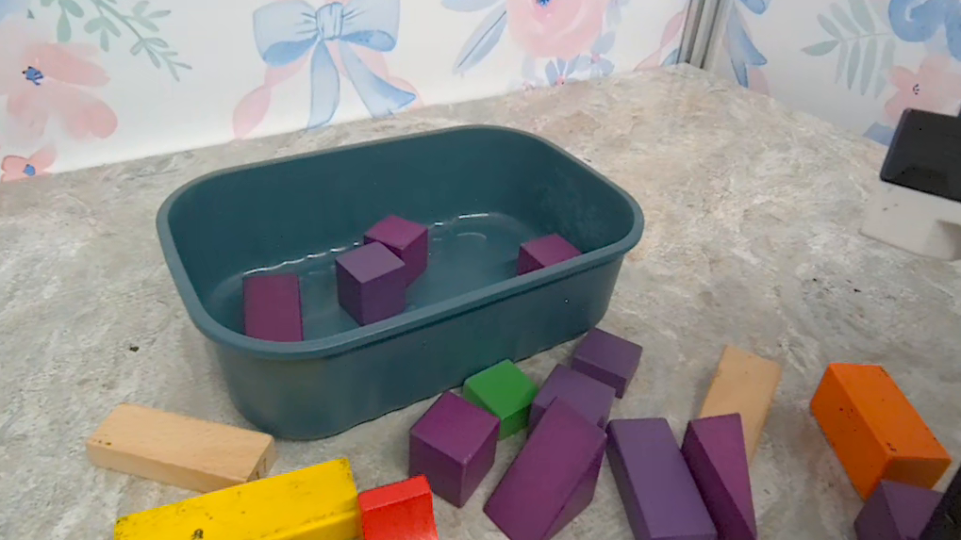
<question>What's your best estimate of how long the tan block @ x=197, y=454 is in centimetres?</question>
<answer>7.7</answer>
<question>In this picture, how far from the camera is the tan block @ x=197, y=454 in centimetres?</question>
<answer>26.9</answer>
